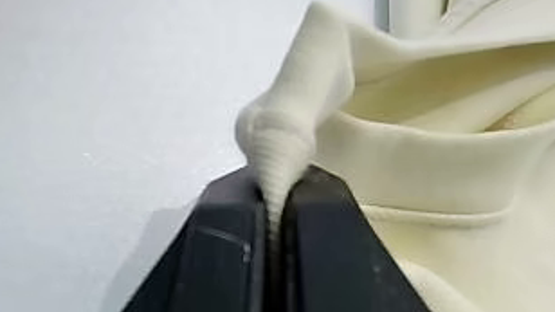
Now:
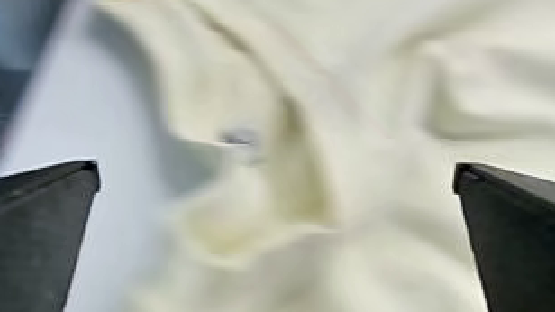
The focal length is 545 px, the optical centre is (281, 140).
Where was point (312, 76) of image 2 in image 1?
hidden
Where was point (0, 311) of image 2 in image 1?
on the gripper
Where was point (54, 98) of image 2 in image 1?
out of view
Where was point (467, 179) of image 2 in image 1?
on the gripper
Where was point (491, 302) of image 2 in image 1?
on the gripper
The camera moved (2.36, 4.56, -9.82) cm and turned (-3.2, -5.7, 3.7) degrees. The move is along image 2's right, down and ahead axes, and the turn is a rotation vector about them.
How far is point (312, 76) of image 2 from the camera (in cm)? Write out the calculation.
In image 1: hidden, so can't triangulate
Depth ≈ 21.7 cm
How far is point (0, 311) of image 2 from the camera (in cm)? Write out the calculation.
In image 1: it moves with the camera, so can't triangulate
Depth ≈ 7.0 cm
